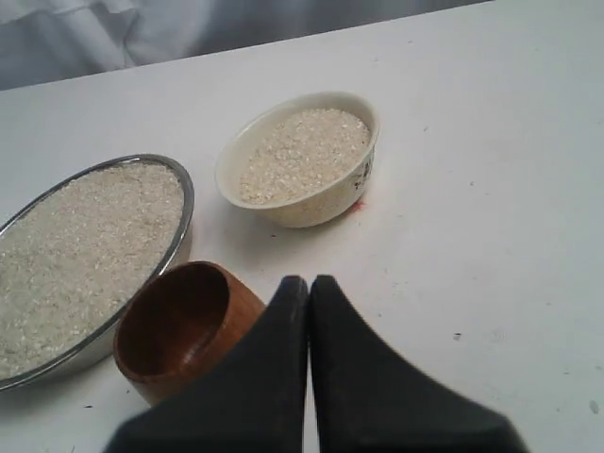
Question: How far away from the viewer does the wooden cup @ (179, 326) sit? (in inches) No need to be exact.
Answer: The depth is 11 in.

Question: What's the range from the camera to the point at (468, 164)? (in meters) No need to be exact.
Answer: It's roughly 0.35 m from the lens.

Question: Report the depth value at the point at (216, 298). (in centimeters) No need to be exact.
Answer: Looks like 27 cm.

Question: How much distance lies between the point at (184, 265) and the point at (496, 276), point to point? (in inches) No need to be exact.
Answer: Just about 7 in.

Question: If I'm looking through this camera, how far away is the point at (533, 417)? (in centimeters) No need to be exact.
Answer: That's 22 cm.

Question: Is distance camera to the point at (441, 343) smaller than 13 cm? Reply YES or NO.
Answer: NO

